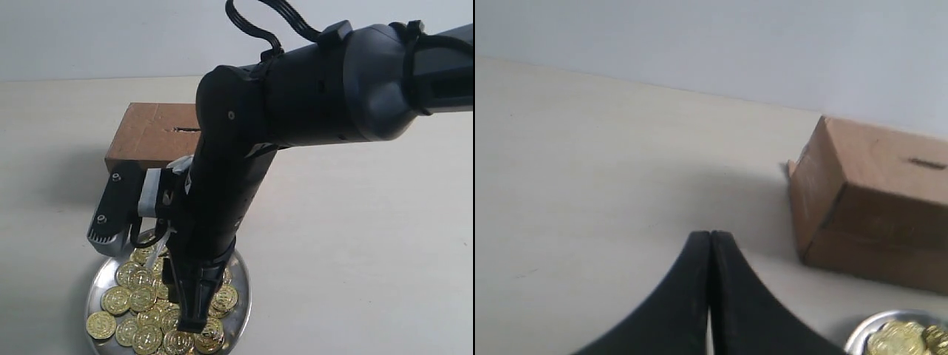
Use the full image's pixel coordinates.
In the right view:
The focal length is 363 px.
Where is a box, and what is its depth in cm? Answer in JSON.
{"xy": [867, 200], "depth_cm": 32.3}
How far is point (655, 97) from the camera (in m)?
0.628
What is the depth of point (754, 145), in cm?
55.4
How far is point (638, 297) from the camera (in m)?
0.307
